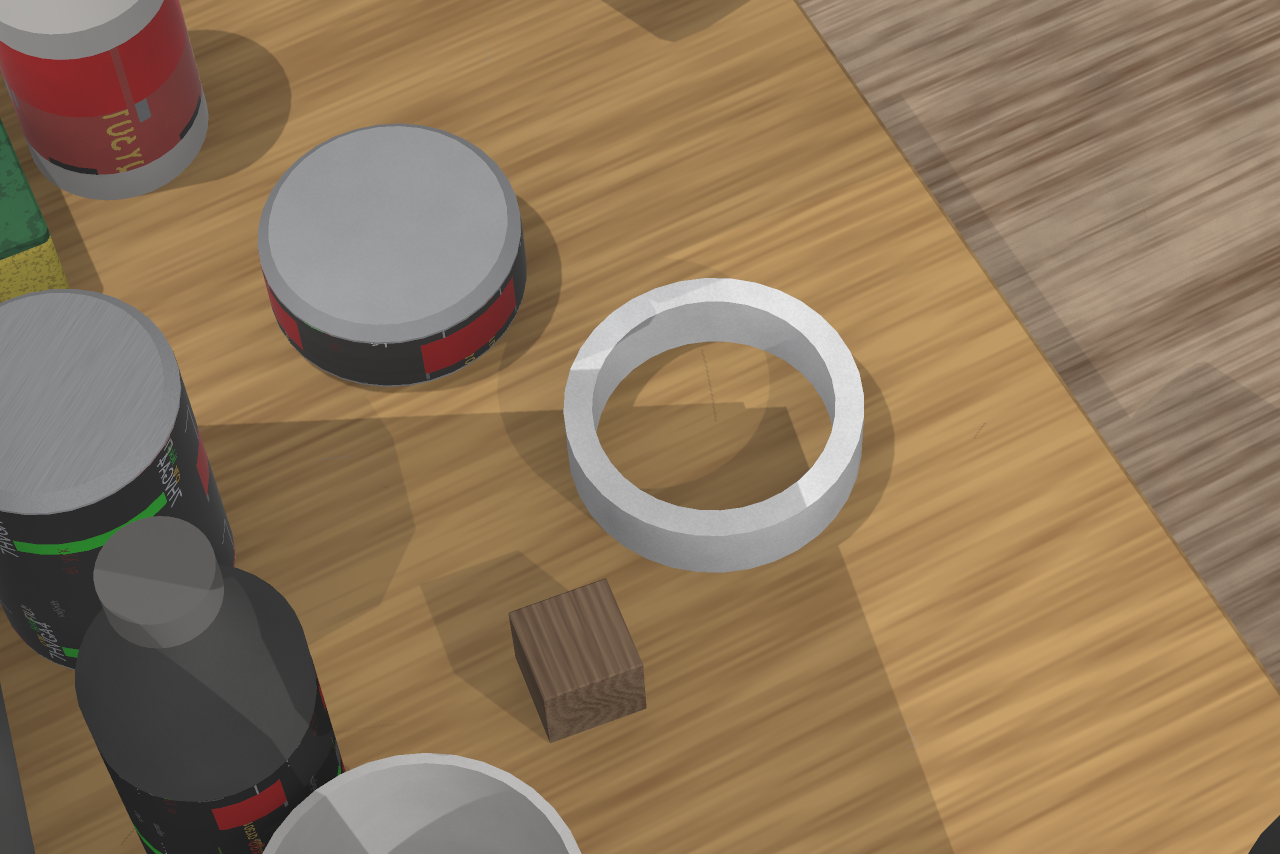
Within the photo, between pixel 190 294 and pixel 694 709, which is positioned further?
pixel 190 294

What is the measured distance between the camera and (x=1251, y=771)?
877 millimetres

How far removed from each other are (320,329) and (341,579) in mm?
79

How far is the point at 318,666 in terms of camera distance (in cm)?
90.5

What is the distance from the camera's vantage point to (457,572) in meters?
0.92

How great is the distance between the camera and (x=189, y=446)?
0.85 meters

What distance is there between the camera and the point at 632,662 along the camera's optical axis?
867 mm

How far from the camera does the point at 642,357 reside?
37.52 inches

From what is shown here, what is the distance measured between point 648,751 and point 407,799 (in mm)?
100

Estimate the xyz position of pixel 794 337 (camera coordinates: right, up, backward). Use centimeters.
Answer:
(4.9, 2.8, -93.8)

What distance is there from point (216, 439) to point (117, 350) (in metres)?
0.12

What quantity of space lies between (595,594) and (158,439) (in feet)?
0.46

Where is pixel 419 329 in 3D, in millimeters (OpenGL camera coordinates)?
(-69, 31, -927)

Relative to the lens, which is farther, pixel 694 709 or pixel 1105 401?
pixel 1105 401

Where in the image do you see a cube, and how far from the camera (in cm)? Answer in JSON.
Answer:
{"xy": [578, 660], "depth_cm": 86.8}

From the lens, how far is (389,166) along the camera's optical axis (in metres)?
0.96

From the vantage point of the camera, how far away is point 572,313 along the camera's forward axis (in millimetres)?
967

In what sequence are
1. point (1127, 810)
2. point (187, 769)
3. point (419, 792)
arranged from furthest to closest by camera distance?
point (1127, 810)
point (419, 792)
point (187, 769)
